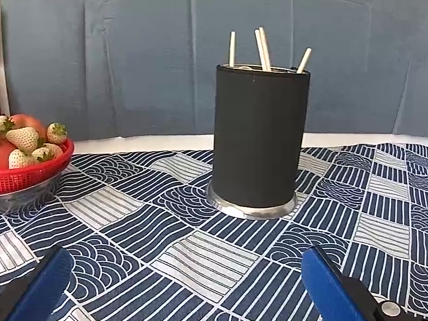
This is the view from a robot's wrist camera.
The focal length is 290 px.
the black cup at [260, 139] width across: 10 centimetres
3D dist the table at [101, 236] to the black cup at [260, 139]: 19 centimetres
